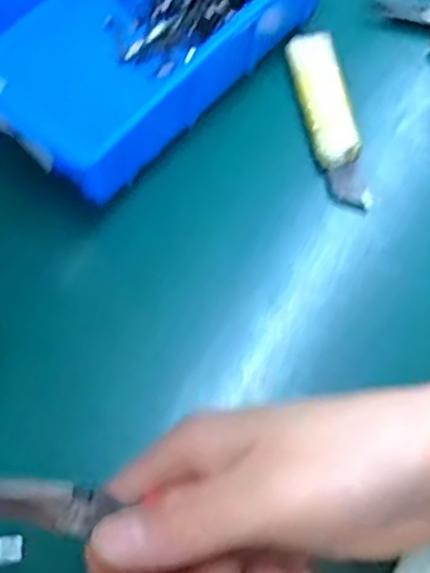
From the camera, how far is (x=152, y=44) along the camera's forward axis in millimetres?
396

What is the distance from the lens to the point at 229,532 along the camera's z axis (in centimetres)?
22.1

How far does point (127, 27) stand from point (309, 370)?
21.7 centimetres

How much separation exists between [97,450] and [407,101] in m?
0.249

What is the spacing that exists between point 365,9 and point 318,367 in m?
0.213

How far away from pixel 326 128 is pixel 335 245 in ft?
0.212

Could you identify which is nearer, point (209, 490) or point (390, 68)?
point (209, 490)

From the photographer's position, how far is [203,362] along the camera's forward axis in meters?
0.366

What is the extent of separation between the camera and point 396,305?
1.196 feet

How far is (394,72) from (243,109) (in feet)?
0.293

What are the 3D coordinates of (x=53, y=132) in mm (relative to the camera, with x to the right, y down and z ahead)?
(-78, -74, 336)

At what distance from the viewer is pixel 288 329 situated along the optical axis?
361mm

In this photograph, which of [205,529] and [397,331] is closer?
[205,529]

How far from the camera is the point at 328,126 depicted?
381mm

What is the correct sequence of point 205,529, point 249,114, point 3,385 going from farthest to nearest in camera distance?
point 249,114 > point 3,385 > point 205,529

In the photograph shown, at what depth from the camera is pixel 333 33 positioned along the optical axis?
407 millimetres

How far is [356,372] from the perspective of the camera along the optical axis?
14.07 inches

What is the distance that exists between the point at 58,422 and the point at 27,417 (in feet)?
0.050

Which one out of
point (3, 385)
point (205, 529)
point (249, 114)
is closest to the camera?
point (205, 529)

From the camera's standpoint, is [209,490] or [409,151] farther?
[409,151]

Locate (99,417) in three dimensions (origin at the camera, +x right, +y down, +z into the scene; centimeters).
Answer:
(-5.7, 6.4, 35.6)

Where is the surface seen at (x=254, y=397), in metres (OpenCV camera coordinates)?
(0.019, 0.053, 0.354)

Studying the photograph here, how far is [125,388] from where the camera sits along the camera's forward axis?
361 millimetres
